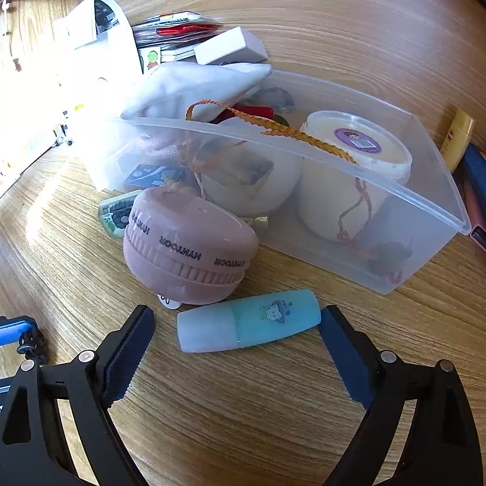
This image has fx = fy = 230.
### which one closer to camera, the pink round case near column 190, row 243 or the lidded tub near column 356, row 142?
the pink round case

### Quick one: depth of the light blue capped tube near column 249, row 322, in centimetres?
~10 centimetres

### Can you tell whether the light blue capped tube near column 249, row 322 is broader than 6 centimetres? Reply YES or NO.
NO

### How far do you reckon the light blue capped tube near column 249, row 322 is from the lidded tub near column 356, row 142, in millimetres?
~110 millimetres

